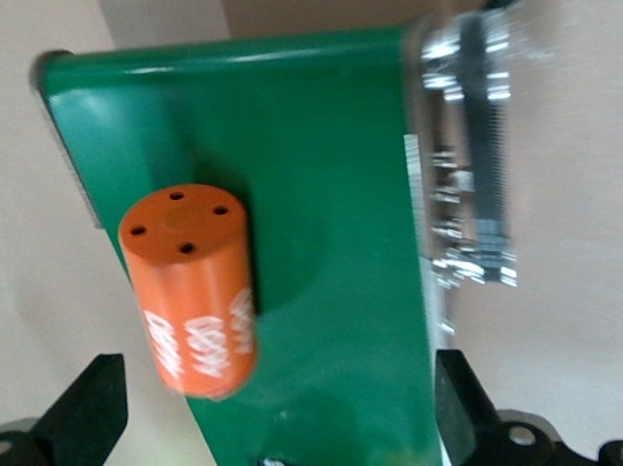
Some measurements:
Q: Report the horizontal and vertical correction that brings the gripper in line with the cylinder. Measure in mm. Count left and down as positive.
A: 32, -18
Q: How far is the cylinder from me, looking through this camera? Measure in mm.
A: 182
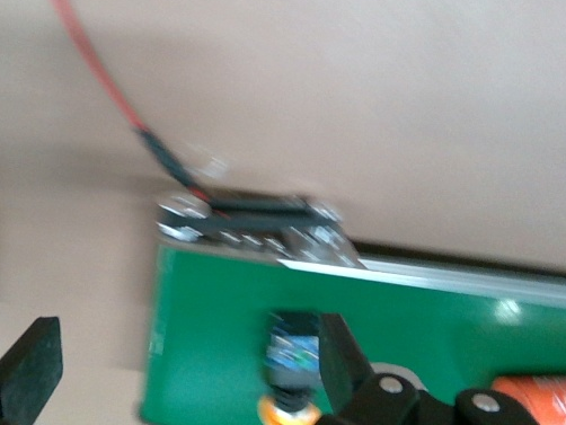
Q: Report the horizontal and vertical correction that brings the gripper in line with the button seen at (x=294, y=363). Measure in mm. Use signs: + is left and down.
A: -62, 90
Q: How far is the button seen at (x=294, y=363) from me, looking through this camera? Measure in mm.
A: 300
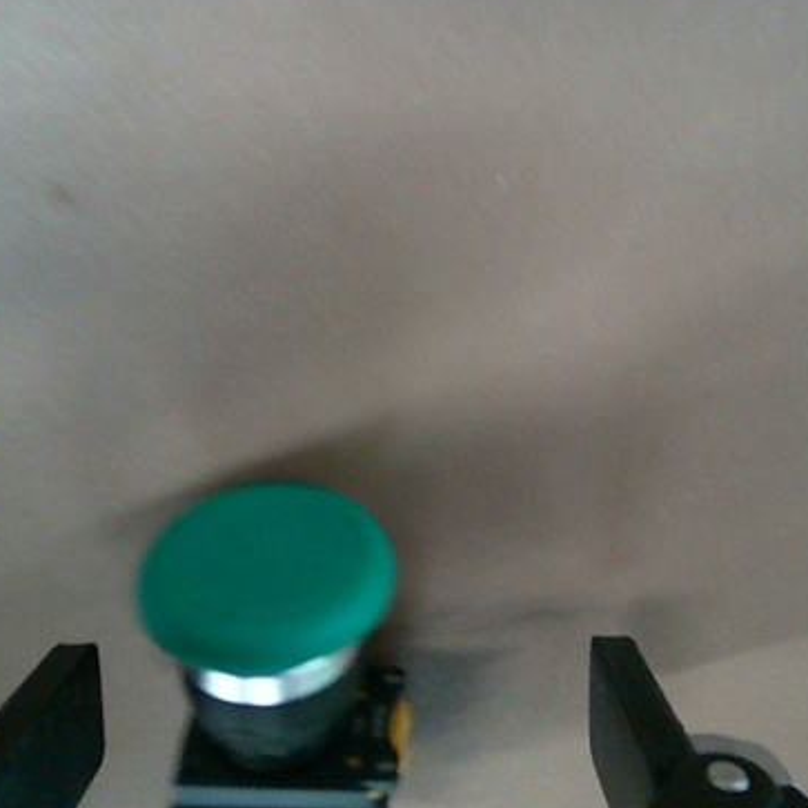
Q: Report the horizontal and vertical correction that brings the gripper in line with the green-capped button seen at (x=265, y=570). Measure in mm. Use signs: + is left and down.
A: 10, -30
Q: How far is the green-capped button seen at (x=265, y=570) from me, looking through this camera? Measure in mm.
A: 130
